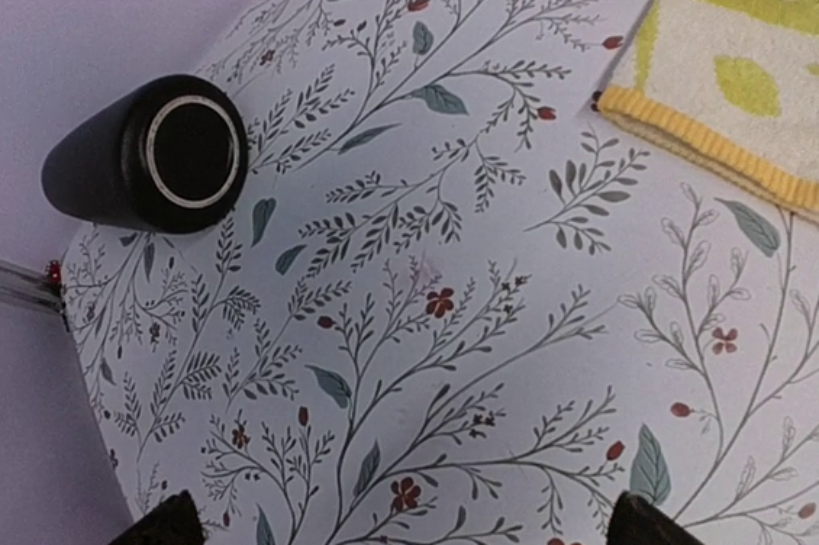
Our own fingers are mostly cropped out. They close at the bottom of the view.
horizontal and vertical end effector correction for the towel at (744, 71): 6.4 in right / 3.9 in up
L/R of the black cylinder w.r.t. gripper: left
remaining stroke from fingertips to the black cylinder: 7.3 in
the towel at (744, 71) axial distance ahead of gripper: 5.8 in
